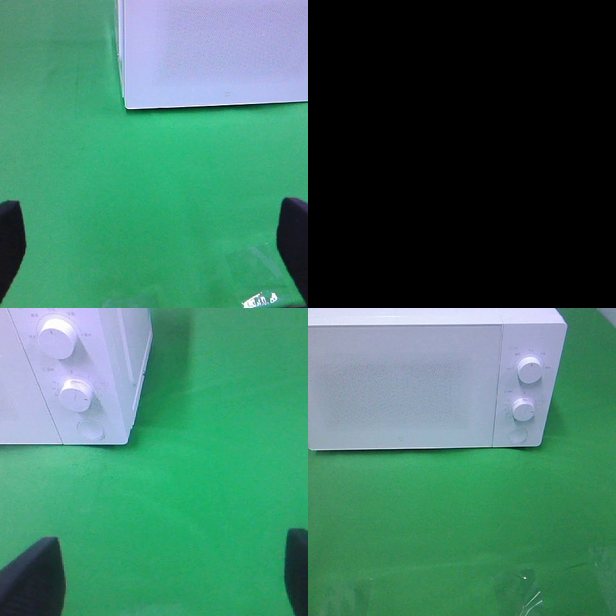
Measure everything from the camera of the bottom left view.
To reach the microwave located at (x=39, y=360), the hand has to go left.
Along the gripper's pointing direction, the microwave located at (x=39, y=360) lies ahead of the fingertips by 33 centimetres.
